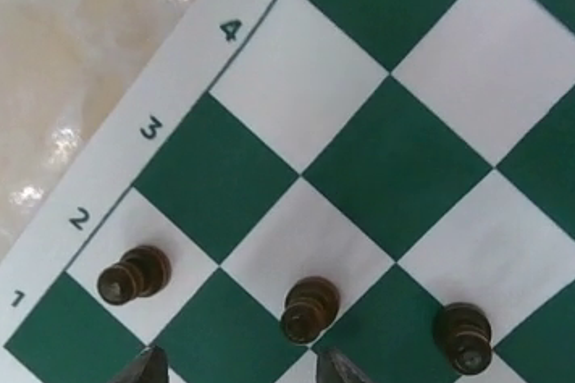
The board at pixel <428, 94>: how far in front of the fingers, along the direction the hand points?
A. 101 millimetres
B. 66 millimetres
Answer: B
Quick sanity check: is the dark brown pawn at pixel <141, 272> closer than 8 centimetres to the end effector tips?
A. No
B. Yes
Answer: B
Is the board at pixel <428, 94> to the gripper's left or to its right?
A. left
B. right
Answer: B
